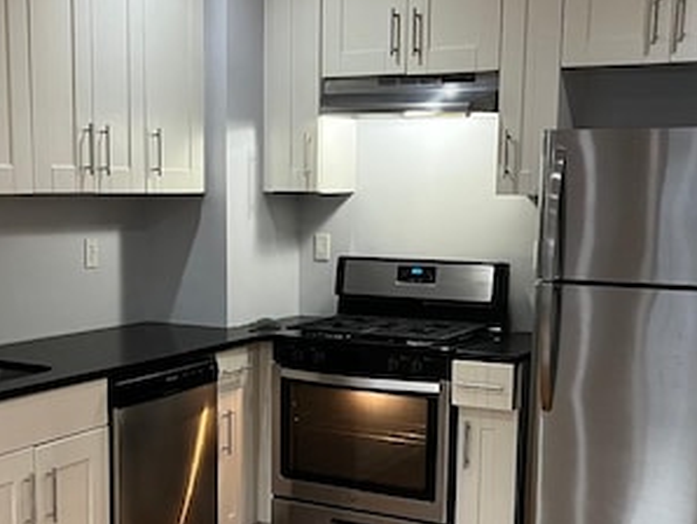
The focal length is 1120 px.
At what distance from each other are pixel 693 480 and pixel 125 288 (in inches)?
90.0

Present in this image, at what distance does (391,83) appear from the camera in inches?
170

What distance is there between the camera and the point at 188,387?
12.7ft

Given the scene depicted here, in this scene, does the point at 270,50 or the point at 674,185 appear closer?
the point at 674,185

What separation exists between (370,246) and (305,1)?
104 centimetres

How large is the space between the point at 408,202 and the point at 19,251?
5.29ft

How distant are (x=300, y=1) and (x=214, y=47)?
0.40 metres

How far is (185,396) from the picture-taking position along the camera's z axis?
386cm

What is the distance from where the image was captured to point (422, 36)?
13.9ft

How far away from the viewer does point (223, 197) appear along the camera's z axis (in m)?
4.37

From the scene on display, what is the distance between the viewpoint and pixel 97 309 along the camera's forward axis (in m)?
4.34

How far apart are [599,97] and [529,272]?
2.35 feet

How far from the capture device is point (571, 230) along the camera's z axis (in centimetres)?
357

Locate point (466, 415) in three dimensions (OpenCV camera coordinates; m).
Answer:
(0.42, 0.55, 3.97)

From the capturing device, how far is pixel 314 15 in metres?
4.44

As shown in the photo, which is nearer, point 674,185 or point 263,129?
point 674,185

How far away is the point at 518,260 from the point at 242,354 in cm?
117

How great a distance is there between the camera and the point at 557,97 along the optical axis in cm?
407

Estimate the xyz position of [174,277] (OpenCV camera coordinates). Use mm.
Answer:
(-703, 62, 4477)

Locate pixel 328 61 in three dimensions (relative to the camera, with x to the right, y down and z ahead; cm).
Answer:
(-8, -77, 442)
